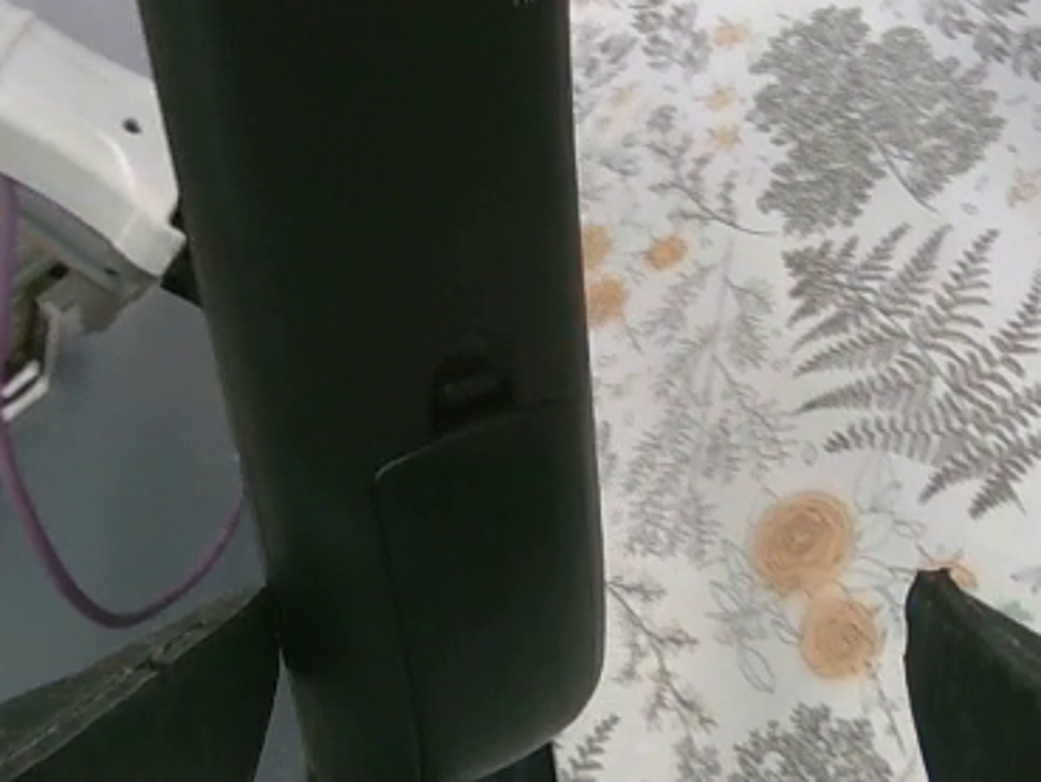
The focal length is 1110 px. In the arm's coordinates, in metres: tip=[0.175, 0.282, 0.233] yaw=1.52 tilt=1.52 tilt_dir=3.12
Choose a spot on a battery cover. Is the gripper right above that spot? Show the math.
Battery cover: pixel (492, 594)
Going straight down, the gripper lands at: (591, 606)
Offset right in the image ≈ -0.005 m
Offset up in the image ≈ -0.004 m
Image right, in the arm's axes = (cos(yaw), sin(yaw)) = (cos(1.52), sin(1.52)) = (0.051, 0.999)
Image up, in the arm's axes = (-sin(yaw), cos(yaw)) = (-0.999, 0.051)
Move = offset right * image right + offset up * image up = -0.005 * (0.051, 0.999) + (-0.004) * (-0.999, 0.051) = (0.004, -0.005) m
New position = tip + move = (0.175, 0.282) + (0.004, -0.005) = (0.179, 0.277) m
Distance to move = sqrt(0.004^2 + (-0.005)^2) = 0.006 m
Lined up (within 0.02 m)? 0.006 < 0.02, so yes
